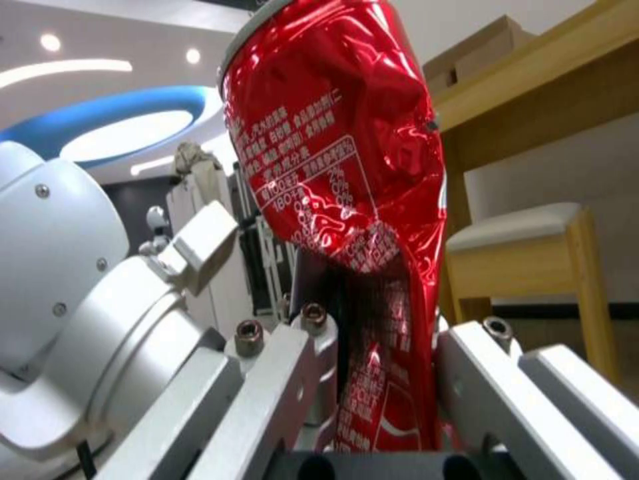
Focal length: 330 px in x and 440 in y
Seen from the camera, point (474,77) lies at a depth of 1011 millimeters.
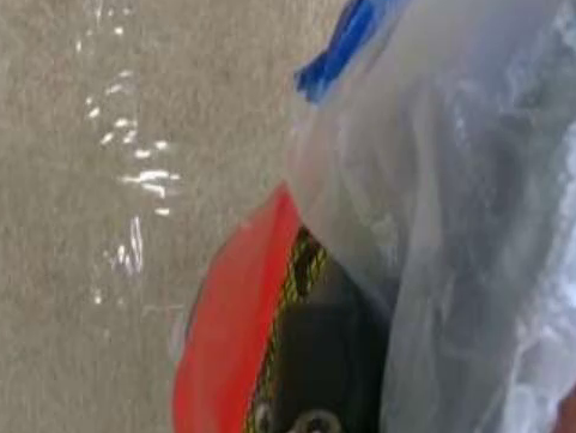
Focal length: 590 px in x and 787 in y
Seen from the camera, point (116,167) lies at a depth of 430 millimeters.
